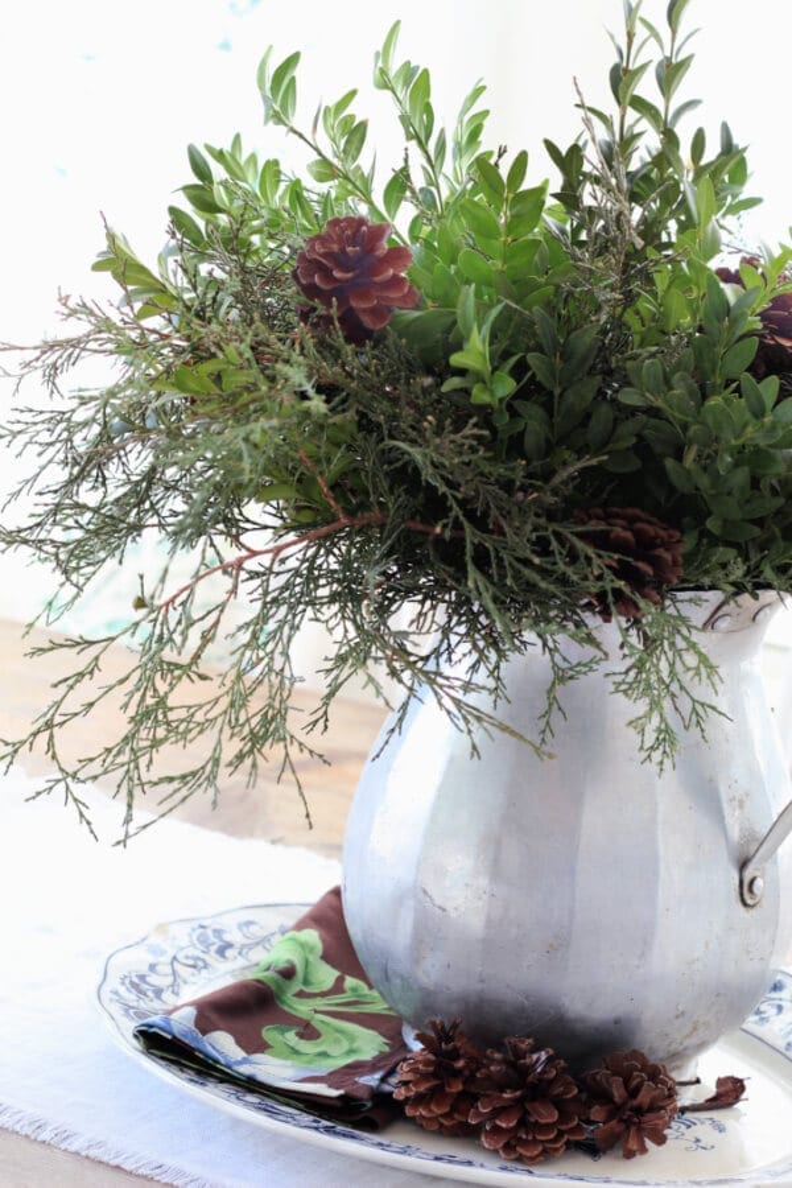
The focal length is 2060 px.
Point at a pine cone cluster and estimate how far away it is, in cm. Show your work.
Position in the image: (541, 1096)
Endpoints: (396, 1083), (739, 1098)
Size in pixels = √((739 − 396)² + (1098 − 1083)²) = 343 px
True size ≈ 14.1 cm
Depth = focal length × true size ÷ size in pixels = 2060 × 14.1 ÷ 343 = 84.7 cm
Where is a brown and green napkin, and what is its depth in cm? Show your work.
Position in the image: (293, 1024)
Endpoints: (137, 1024), (399, 1030)
Size in pixels = √((399 − 137)² + (1030 − 1024)²) = 262 px
True size ≈ 12.0 cm
Depth = focal length × true size ÷ size in pixels = 2060 × 12.0 ÷ 262 = 94.4 cm
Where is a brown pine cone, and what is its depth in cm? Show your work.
Position in the image: (527, 1102)
Endpoints: (503, 1042), (547, 1154)
Size in pixels = √((547 − 503)² + (1154 − 1042)²) = 120 px
True size ≈ 4.9 cm
Depth = focal length × true size ÷ size in pixels = 2060 × 4.9 ÷ 120 = 84.1 cm
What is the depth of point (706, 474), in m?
0.814
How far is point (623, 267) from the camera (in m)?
0.831
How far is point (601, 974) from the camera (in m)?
0.852
